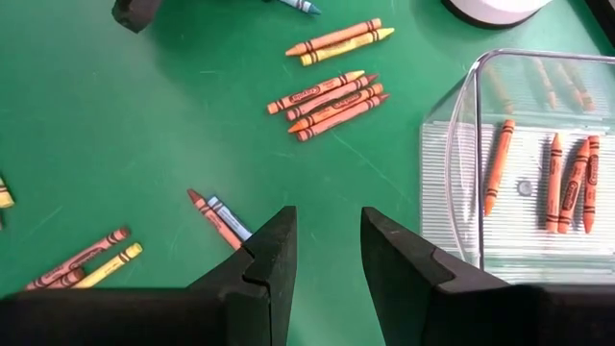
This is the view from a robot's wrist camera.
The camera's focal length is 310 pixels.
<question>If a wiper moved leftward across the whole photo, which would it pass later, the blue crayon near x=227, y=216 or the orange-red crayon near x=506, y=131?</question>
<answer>the blue crayon</answer>
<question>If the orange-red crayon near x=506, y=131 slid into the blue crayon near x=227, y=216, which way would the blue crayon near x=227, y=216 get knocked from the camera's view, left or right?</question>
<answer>left</answer>
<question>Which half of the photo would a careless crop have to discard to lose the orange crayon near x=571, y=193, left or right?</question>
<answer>right</answer>
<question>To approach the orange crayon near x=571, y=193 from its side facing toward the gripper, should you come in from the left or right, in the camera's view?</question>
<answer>left</answer>
